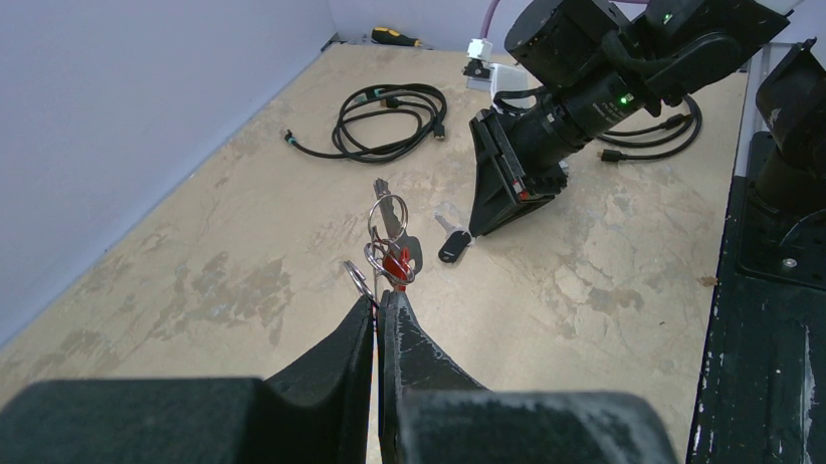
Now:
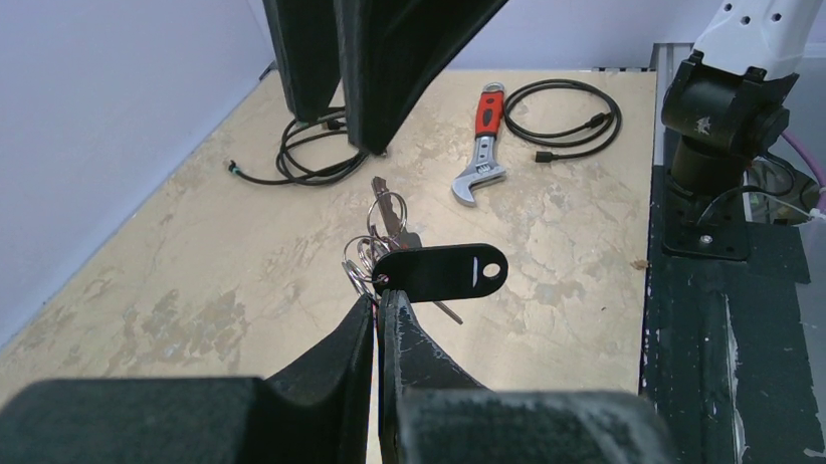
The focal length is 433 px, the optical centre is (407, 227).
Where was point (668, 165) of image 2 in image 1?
[752, 177]
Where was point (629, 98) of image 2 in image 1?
[713, 101]
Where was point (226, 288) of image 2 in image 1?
[274, 256]
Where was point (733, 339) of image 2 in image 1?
[810, 376]
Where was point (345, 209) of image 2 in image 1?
[397, 189]
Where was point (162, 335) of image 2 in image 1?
[210, 295]
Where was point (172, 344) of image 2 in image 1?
[218, 305]
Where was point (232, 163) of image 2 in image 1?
[288, 132]
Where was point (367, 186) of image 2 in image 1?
[421, 168]
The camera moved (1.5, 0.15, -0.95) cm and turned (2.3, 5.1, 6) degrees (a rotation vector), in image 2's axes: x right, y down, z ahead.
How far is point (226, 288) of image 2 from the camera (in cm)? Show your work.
Match in image 1: (274, 256)
Lens distortion: small
With the camera's turn undone = (274, 256) rotated by (-2.3, -5.1, -6) degrees = (235, 291)
Parallax in x = 235 − 226 = 9 px, too small to triangulate
Depth by eye ≈ 51.9 cm
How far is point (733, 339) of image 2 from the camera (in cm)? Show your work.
Match in image 1: (810, 376)
Lens distortion: small
With the camera's turn undone = (810, 376) rotated by (-2.3, -5.1, -6) degrees = (761, 345)
Parallax in x = 761 − 733 = 28 px
Pixels from centre = 761 − 407 = 354 px
Depth = (focal length × move right − pixels from centre × move ahead) / parallax = (433 × 1.5 − 354 × (-0.95)) / 28 = (649.5 − (-336.3)) / 28 = 985.8 / 28 = 35.2 cm
